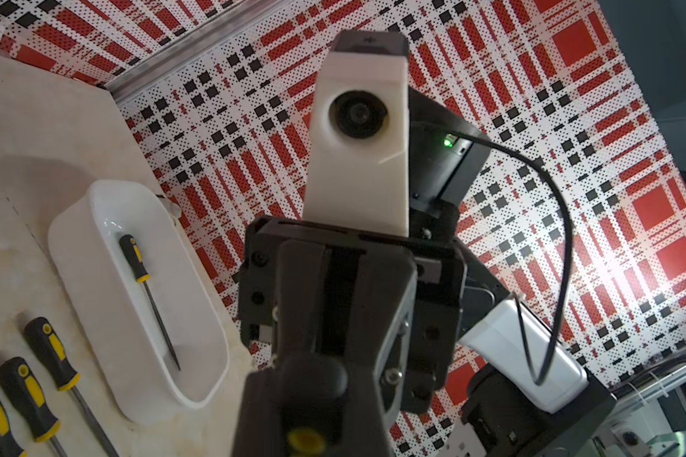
how long is the storage box seen at x=73, y=252 actually, not in the image
1. 0.226 m
2. 0.498 m
1.
What distance is the storage box seen at x=73, y=252 from the camera at?
1. 0.817 m
2. 0.373 m
3. 1.790 m
4. 0.170 m
2.
